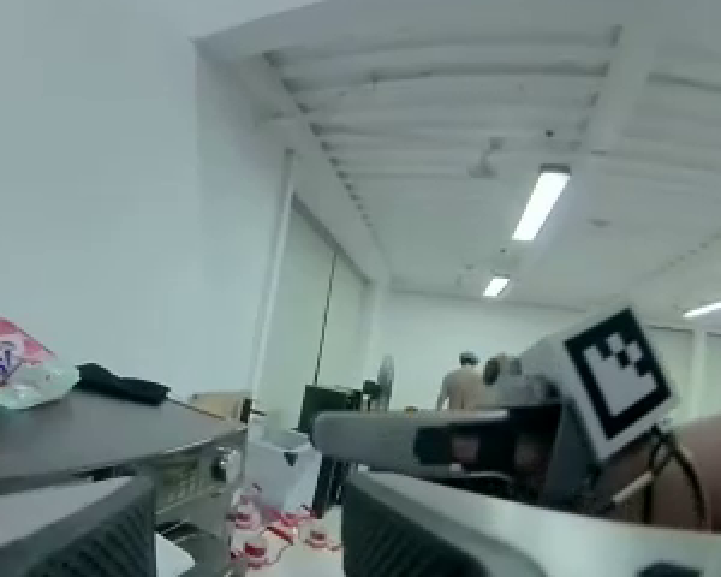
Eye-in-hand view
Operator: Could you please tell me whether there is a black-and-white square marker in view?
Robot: Yes, there is.
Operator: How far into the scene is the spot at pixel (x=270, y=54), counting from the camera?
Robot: 1.97 meters.
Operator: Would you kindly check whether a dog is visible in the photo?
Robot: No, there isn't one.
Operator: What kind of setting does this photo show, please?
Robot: An indoor room with white walls
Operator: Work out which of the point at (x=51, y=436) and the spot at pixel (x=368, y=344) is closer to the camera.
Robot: The point at (x=51, y=436).
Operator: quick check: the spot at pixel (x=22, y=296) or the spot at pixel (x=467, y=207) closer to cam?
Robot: The spot at pixel (x=22, y=296).
